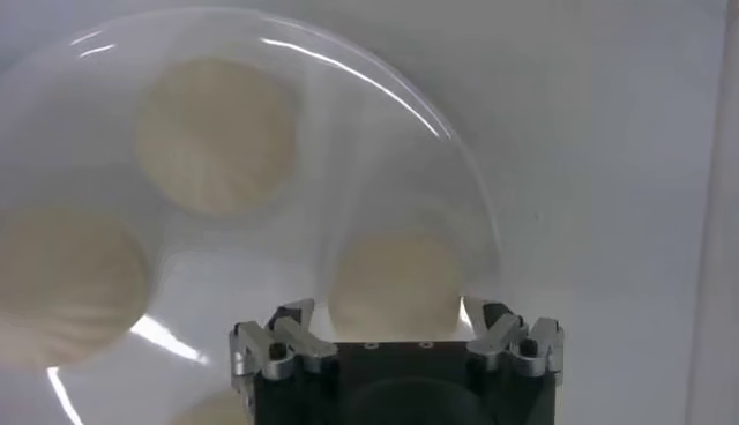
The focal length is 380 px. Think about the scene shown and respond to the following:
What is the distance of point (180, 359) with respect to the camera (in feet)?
0.814

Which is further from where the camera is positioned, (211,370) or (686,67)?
(686,67)

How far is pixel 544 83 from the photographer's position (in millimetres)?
265

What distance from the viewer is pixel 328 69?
0.225 m

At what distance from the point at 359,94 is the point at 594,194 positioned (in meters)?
0.185

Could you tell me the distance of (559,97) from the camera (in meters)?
0.268

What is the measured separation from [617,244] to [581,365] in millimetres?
94

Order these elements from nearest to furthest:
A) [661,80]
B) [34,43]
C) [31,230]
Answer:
1. [34,43]
2. [31,230]
3. [661,80]

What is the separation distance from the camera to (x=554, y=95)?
0.876ft

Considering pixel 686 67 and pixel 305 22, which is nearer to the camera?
pixel 305 22

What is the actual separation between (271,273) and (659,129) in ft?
1.001

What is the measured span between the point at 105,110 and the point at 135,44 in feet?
0.185

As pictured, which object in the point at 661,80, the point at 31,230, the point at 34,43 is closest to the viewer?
the point at 34,43

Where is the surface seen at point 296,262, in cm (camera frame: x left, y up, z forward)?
(5.2, -2.9, 25.8)

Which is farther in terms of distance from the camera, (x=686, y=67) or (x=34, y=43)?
(x=686, y=67)

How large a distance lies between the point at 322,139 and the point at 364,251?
0.078m

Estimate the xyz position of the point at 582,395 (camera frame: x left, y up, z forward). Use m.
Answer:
(-0.158, -0.132, 0.283)

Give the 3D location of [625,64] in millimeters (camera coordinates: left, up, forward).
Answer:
(-186, 114, 277)

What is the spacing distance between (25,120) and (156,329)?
15.0 centimetres

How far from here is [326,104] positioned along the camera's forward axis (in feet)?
0.749

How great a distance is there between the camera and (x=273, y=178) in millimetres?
252

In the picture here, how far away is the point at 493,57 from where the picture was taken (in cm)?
25.7

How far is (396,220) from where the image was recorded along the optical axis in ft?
0.851
